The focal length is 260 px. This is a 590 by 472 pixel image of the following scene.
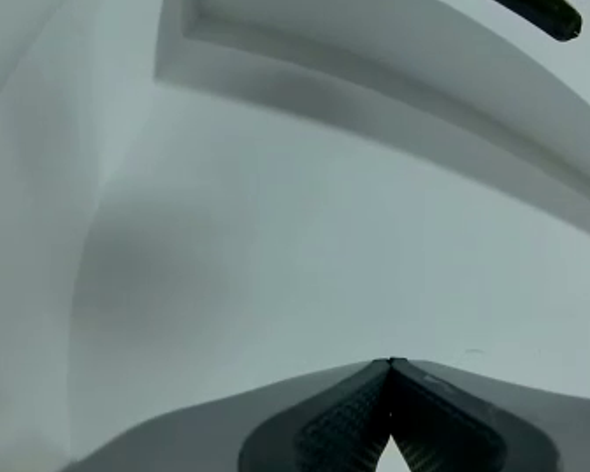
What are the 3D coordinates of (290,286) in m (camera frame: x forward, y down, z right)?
(0.328, 0.062, -0.006)

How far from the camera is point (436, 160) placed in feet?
1.185

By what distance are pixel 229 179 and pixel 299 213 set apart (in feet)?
0.321

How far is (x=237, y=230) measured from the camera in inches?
13.20

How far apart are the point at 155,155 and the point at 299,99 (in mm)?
207

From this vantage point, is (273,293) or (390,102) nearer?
(273,293)

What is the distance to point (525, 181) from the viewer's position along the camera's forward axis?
1.203ft

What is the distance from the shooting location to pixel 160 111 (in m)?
0.351

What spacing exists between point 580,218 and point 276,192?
2.111 ft

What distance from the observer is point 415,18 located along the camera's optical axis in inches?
10.42

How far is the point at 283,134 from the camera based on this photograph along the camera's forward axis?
355 mm

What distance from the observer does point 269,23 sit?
0.365 metres

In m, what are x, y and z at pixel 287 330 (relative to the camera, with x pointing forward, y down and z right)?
(0.321, 0.115, -0.013)

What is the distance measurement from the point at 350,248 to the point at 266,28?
37.0 centimetres

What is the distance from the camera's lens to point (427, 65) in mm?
332

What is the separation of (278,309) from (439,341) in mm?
230

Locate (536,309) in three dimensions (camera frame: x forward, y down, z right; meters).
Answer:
(0.335, 0.141, 0.420)

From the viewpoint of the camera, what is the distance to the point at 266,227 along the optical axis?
0.337m

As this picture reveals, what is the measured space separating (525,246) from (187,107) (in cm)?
58.7

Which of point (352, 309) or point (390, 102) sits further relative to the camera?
point (390, 102)
